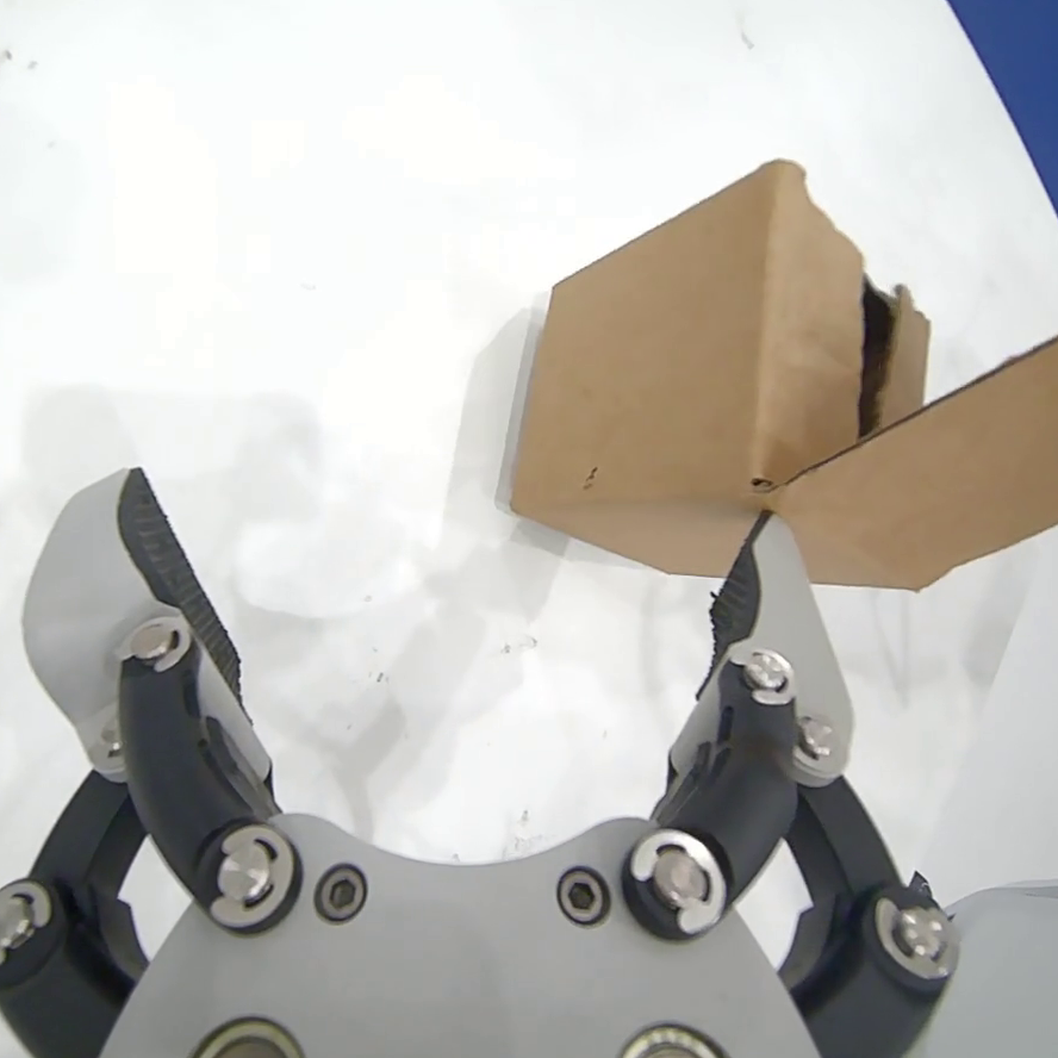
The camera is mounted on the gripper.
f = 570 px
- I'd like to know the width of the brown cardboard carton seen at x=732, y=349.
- 10.4 cm
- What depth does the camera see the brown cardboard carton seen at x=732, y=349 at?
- 12.2 cm
